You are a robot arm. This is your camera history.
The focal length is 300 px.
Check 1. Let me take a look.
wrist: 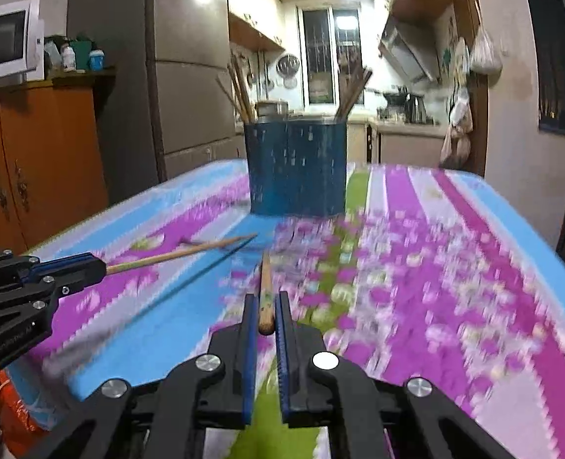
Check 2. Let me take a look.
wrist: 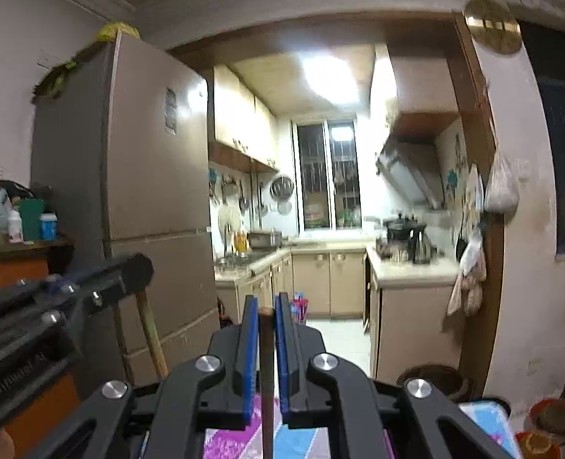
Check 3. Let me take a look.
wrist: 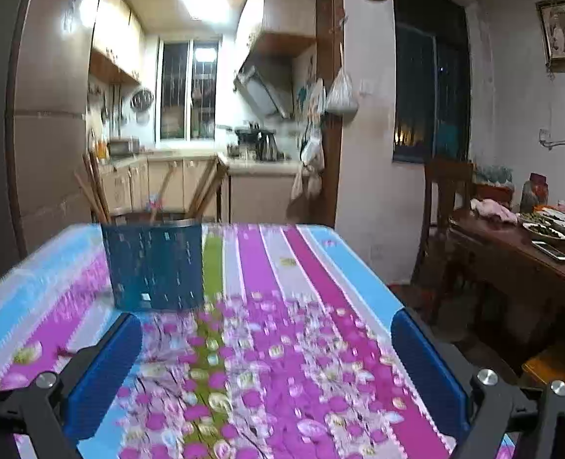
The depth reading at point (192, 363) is 13 inches.
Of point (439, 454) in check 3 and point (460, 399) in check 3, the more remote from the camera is point (439, 454) in check 3.
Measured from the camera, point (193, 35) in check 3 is 120 inches away.
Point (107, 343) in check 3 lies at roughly 3 inches from the camera.
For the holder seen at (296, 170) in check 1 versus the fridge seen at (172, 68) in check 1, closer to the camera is the holder.
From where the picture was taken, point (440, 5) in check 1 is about 54 inches away.
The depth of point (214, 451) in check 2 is 17 inches.
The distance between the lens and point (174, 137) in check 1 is 41 inches.
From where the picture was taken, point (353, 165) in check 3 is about 65 inches away.
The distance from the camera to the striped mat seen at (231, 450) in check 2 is 18 inches.
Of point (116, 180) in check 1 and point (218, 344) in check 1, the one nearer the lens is point (218, 344) in check 1.
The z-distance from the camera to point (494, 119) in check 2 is 42 inches.
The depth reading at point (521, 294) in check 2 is 42 inches.
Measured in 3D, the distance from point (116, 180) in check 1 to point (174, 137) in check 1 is 13 inches.
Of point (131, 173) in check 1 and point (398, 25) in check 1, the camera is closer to point (131, 173) in check 1.
